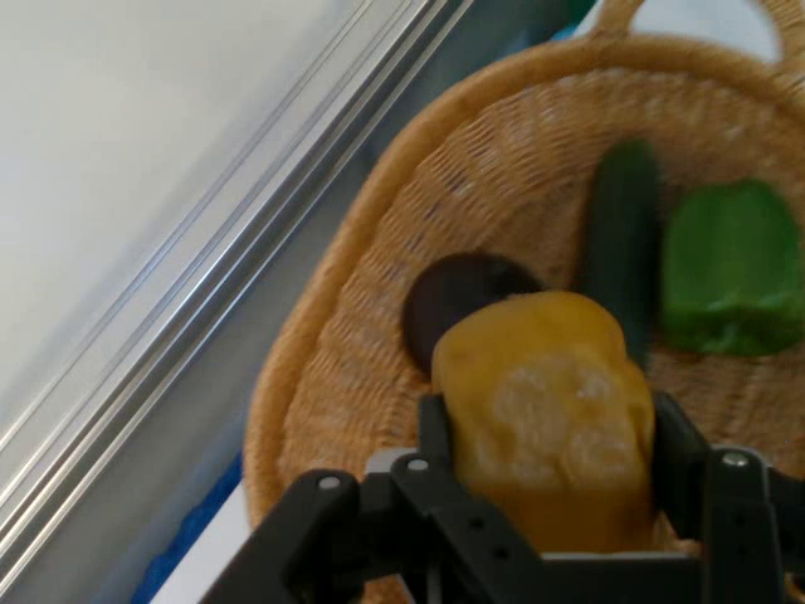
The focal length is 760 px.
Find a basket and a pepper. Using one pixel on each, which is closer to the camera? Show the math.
Basket: at (338, 378), depth ≈ 42.6 cm
Pepper: at (551, 415), depth ≈ 16.0 cm
Comparison: 16.0 < 42.6
Answer: pepper
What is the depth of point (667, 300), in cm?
35.9
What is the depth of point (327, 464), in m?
0.417
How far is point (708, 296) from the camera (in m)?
0.351
